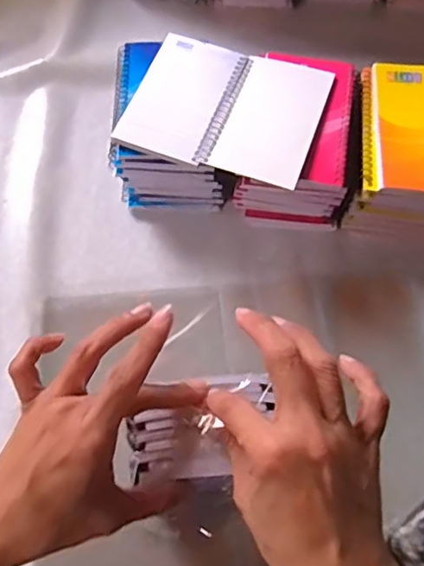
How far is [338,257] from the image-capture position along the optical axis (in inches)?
21.06

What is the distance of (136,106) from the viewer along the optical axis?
19.36 inches

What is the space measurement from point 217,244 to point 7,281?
19.9 centimetres

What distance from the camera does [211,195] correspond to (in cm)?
53.3

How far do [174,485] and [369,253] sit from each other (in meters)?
0.28

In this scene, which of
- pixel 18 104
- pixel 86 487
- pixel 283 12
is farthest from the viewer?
pixel 283 12

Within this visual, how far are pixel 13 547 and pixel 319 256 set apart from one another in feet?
1.12

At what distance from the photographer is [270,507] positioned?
0.963ft

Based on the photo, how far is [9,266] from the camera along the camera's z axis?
53.1 centimetres

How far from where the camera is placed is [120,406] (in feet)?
1.02

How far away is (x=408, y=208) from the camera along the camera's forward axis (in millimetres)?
501

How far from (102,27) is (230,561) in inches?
20.94

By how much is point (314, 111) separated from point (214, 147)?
0.308 feet

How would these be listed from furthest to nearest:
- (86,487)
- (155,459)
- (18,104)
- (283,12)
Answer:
(283,12)
(18,104)
(155,459)
(86,487)

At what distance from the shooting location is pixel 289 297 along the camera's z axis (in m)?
0.53

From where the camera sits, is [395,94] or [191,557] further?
[395,94]

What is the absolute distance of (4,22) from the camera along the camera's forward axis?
0.62 metres

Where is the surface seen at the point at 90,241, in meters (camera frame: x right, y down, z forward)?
(-0.117, -0.041, 0.543)

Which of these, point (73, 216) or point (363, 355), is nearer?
point (363, 355)

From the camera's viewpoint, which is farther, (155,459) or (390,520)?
(390,520)

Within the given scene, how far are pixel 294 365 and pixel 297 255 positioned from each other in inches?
9.83

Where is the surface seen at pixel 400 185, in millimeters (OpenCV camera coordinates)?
(152, -81, 478)

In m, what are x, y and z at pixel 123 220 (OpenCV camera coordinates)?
(-0.087, -0.061, 0.551)
